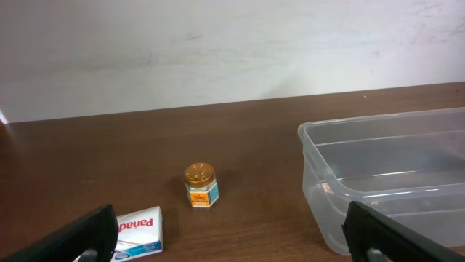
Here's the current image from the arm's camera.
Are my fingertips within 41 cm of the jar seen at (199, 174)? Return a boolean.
true
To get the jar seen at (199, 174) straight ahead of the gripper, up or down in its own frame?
down
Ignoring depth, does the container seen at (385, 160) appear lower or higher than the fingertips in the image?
higher
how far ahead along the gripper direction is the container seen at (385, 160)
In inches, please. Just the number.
8
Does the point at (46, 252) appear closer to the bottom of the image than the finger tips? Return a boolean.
true
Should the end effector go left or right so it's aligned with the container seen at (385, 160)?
right
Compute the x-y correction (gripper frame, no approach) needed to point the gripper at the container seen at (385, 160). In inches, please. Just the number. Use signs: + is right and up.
8, -4
